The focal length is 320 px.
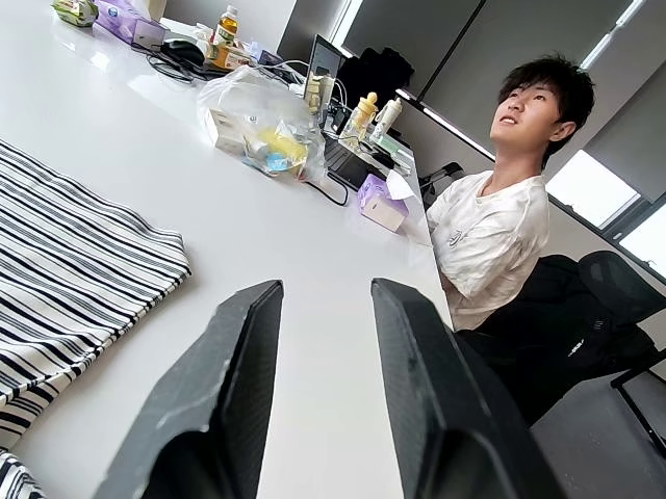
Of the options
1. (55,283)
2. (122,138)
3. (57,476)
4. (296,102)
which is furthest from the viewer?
(296,102)

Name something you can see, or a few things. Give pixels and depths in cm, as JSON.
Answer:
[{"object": "plastic bag", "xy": [254, 120], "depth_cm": 57.9}, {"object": "purple box", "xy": [381, 203], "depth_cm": 68.9}]

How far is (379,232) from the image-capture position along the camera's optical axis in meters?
0.67

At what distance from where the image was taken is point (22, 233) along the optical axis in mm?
259

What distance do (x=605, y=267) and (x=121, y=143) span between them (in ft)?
4.69

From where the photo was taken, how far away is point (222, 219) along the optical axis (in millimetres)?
413

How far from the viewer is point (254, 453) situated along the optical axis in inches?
2.73

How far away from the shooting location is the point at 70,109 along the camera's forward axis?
41.3 centimetres

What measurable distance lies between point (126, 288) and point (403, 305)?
0.28 metres

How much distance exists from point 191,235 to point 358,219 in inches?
14.67

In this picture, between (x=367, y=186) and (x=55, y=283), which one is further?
(x=367, y=186)

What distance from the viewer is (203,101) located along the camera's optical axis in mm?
532

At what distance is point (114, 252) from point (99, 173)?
129 mm

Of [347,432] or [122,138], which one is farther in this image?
[122,138]

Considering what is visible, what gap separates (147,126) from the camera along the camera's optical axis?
0.48m

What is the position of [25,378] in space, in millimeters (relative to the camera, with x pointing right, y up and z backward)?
(-186, -67, -189)

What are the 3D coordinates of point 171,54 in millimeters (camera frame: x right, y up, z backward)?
(-387, 520, -768)

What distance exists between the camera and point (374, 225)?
26.89 inches
